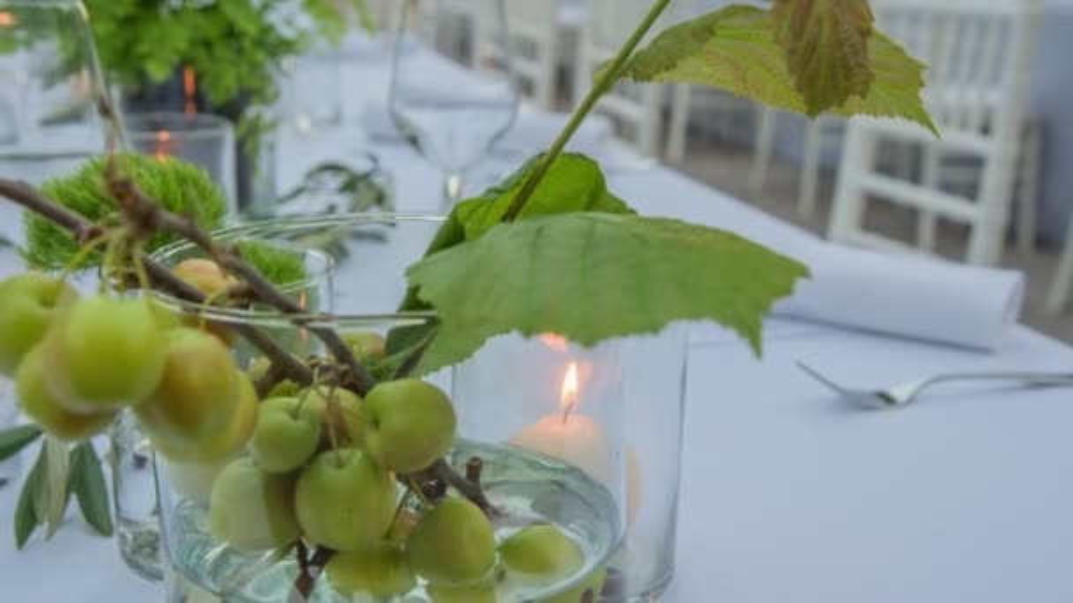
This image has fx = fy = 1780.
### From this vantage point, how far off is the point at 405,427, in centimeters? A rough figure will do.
51

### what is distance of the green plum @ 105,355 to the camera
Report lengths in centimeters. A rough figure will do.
44

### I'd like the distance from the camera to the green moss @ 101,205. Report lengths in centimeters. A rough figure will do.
67

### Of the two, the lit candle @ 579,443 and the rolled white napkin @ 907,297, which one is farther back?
rolled white napkin

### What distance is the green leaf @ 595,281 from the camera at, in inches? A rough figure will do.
18

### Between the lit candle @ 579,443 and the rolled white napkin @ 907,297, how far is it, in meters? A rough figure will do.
0.46

